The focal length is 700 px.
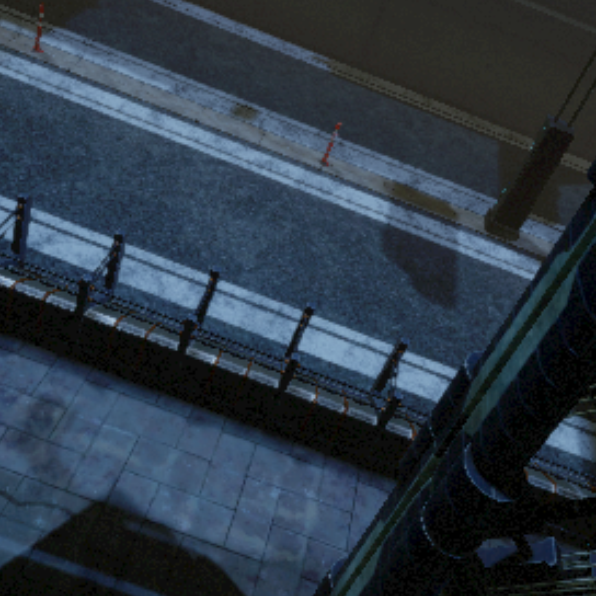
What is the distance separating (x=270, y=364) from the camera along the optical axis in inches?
355

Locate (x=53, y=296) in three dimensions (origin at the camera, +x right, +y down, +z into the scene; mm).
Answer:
(-2713, -82, 8269)

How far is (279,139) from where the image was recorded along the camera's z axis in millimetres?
13212

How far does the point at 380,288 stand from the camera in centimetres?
1115

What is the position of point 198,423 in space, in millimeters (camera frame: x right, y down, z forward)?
(-1106, 1356, 8612)

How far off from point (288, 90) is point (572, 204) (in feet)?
22.1

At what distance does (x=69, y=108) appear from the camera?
11958 mm

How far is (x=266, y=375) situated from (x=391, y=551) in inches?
124

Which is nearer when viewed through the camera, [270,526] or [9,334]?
[270,526]

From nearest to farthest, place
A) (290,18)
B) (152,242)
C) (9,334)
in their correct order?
(9,334)
(152,242)
(290,18)

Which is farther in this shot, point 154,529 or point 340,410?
point 340,410

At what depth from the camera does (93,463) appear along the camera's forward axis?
795 centimetres

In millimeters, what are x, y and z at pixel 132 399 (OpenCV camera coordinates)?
(-1851, 1074, 8573)

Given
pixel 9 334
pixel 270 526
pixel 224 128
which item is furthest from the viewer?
pixel 224 128

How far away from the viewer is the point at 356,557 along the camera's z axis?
6555 millimetres

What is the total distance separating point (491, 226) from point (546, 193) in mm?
2816

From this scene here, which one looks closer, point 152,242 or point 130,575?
point 130,575

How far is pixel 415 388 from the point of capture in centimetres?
994

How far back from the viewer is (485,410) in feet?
14.9

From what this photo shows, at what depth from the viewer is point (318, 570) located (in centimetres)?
788

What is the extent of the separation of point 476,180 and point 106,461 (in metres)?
9.54

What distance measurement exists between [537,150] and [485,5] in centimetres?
498

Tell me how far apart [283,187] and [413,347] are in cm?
371
